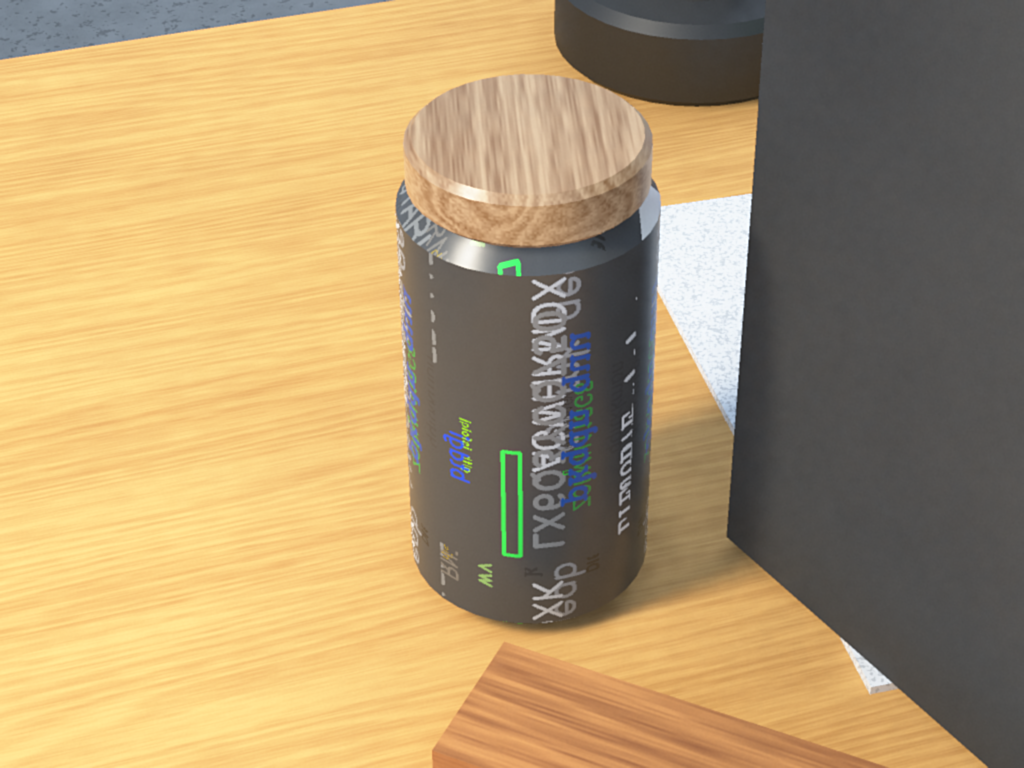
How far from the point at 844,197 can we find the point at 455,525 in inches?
5.43

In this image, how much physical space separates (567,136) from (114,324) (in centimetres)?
23.5

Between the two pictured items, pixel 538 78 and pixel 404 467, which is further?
pixel 404 467

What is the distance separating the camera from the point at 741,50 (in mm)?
782

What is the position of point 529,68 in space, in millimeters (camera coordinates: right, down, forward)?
(7, -125, 824)

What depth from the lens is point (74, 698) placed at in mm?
554

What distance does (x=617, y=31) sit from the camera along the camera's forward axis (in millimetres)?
786

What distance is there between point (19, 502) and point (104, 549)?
0.04m

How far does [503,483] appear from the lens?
0.54 m

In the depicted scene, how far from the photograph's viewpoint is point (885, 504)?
0.53m

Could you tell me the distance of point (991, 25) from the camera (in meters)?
0.43

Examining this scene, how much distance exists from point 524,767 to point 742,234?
0.914ft

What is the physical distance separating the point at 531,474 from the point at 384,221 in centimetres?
22.4

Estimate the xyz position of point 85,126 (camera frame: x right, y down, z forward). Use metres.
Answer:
(-0.162, -0.098, 0.791)

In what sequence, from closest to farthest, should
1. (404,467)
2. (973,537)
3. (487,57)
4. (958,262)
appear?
(958,262) → (973,537) → (404,467) → (487,57)

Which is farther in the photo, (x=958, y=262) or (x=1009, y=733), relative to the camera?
(x=1009, y=733)

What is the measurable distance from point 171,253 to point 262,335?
61 mm

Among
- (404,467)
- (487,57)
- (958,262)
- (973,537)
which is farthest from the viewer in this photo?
(487,57)

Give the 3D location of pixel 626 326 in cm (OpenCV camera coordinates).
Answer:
(2.9, -1.4, 51.9)

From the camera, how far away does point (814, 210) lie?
50.8 cm

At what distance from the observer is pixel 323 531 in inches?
23.87

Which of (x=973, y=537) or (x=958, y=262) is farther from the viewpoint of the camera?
(x=973, y=537)

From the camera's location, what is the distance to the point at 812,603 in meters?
0.57
